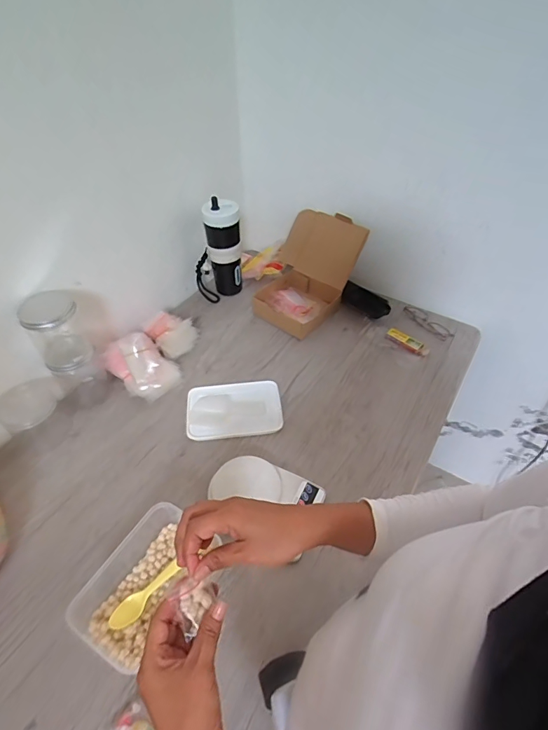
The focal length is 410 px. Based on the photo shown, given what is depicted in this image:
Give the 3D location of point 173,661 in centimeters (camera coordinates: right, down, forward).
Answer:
(-8.9, 26.2, 36.2)

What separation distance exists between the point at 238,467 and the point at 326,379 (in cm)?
29.0

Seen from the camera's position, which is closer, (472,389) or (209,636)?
(209,636)

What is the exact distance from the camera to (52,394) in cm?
76.2

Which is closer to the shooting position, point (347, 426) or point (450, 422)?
point (347, 426)

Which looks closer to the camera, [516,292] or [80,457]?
[80,457]

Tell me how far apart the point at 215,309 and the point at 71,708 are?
795 millimetres

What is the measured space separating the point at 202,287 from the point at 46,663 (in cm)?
78.4

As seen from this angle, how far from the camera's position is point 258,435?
78.8 cm

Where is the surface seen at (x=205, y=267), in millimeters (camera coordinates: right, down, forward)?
(-169, -240, 1015)

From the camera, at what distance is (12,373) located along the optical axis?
71.0 centimetres

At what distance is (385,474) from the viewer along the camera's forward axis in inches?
29.23

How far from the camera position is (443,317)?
102.5 cm

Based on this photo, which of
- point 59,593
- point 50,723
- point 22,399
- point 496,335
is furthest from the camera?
point 496,335

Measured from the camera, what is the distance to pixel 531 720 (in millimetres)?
165

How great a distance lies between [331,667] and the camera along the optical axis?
284 millimetres

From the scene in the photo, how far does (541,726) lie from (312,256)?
950 millimetres

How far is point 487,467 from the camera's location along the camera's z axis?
1.305 metres

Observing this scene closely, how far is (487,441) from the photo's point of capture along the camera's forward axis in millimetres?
1246

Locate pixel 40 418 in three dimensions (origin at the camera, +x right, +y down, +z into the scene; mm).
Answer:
(-423, 97, 744)

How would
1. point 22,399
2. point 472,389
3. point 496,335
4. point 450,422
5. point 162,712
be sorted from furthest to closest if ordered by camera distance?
point 450,422
point 472,389
point 496,335
point 22,399
point 162,712

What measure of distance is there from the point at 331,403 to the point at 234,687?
48.9 centimetres

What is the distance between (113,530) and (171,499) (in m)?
0.099
